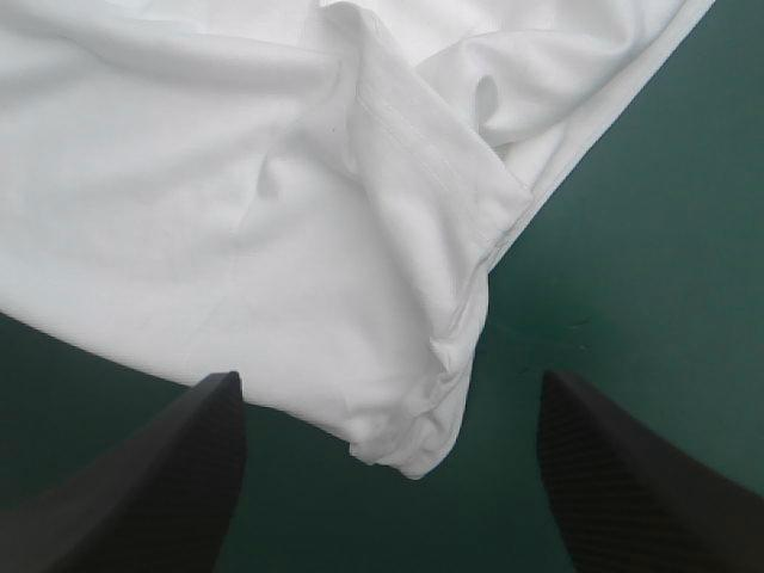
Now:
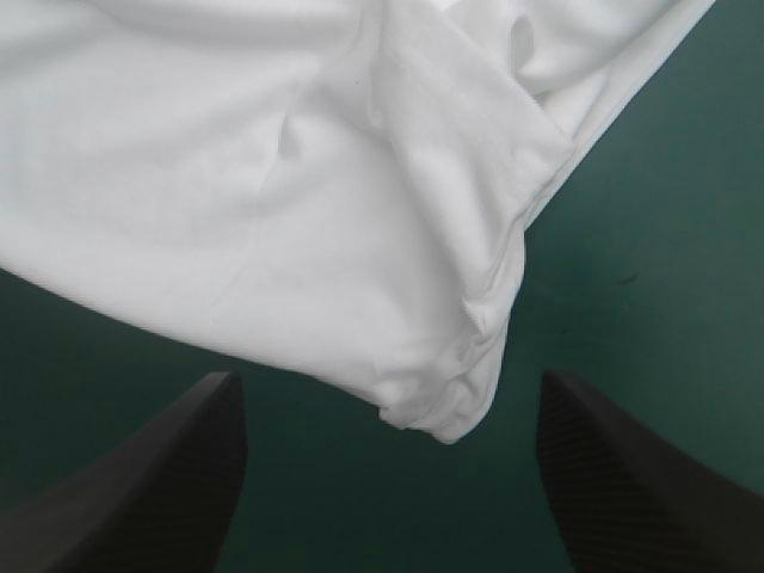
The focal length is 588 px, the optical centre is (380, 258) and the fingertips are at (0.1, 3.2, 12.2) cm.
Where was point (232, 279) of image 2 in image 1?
[208, 315]
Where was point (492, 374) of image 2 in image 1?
[457, 411]
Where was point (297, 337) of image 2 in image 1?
[271, 373]
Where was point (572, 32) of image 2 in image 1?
[532, 90]
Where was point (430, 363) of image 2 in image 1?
[399, 400]
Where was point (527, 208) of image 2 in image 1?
[489, 253]
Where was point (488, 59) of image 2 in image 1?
[455, 114]
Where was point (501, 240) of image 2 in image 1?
[466, 283]
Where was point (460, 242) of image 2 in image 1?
[427, 285]
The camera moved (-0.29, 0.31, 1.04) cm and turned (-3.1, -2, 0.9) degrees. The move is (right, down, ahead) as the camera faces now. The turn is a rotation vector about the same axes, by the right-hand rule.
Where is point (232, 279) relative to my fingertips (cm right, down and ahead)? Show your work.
Match in image 1: (208, 315)
Lens distortion: small
Corrected for the turn = (208, 315) rotated by (3.1, 2, -0.9) degrees = (231, 285)
Parallax in y = 285 - 279 = 6 px, too small to triangulate
Estimated depth ≈ 27.3 cm
Right of the camera = (x - centre x) * depth / focal length = (232 - 380) * 27.3 / 588 = -6.9 cm
Down from the camera = (y - centre y) * depth / focal length = (279 - 258) * 27.3 / 588 = 1.0 cm
Offset = (right, down, depth) - fingertips = (-6.9, 1.0, 27.3) - (0.1, 3.2, 12.2) = (-7.0, -2.2, 15.1) cm
Would closing now pinch that exact spot? no
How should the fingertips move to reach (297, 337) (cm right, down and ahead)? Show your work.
Match in image 1: (271, 373)
Lens distortion: small
Corrected for the turn = (271, 373) rotated by (3.1, 2, -0.9) degrees = (295, 341)
Parallax in y = 341 - 337 = 4 px, too small to triangulate
Estimated depth ≈ 25.5 cm
Right of the camera = (x - centre x) * depth / focal length = (297 - 380) * 25.5 / 588 = -3.6 cm
Down from the camera = (y - centre y) * depth / focal length = (337 - 258) * 25.5 / 588 = 3.4 cm
Offset = (right, down, depth) - fingertips = (-3.6, 3.4, 25.5) - (0.1, 3.2, 12.2) = (-3.7, 0.2, 13.3) cm
Would closing now pinch that exact spot? no
